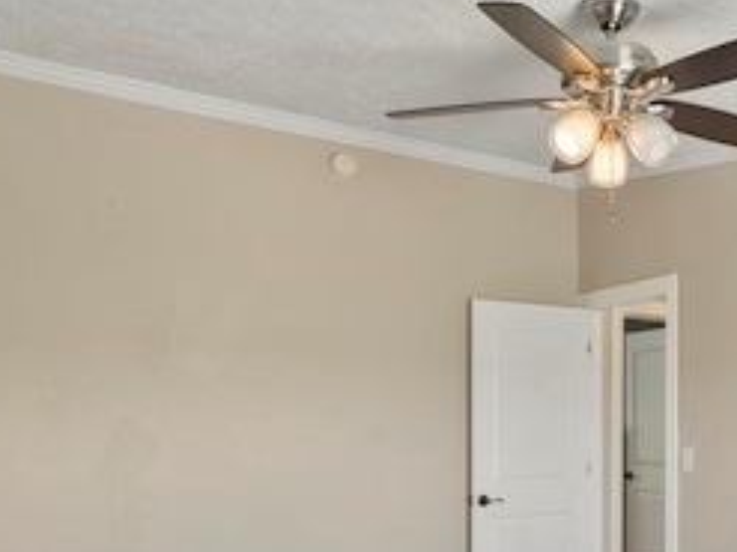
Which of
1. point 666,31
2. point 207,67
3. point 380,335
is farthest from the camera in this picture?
point 380,335

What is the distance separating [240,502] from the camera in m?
3.91

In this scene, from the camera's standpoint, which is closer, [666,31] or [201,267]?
[666,31]

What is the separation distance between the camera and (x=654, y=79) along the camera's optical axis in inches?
88.9

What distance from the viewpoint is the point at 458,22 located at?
2801 mm

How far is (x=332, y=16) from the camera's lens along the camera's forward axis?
2.89 m

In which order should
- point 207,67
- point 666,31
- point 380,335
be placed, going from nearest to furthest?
point 666,31 < point 207,67 < point 380,335

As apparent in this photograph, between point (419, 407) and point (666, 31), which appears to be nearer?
point (666, 31)

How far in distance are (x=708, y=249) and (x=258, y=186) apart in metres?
2.16

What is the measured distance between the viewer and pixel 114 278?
386cm

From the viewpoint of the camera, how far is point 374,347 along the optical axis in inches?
167

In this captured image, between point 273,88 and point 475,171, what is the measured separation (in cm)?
129

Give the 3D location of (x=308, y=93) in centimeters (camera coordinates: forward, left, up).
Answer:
(373, 20, 73)

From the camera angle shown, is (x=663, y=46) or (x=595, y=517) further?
(x=595, y=517)

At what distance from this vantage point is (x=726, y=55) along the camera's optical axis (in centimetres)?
198

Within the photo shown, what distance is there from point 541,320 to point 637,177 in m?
0.94

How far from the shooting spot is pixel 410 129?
4.19m

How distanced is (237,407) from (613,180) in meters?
2.18

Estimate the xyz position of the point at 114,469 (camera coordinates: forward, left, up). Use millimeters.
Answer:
(3754, 1030, -845)

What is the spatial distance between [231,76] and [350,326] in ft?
4.08

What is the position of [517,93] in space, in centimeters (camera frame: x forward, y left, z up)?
(341, -62, 72)

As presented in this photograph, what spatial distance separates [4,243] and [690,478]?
3155mm

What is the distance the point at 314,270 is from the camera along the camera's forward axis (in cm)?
418
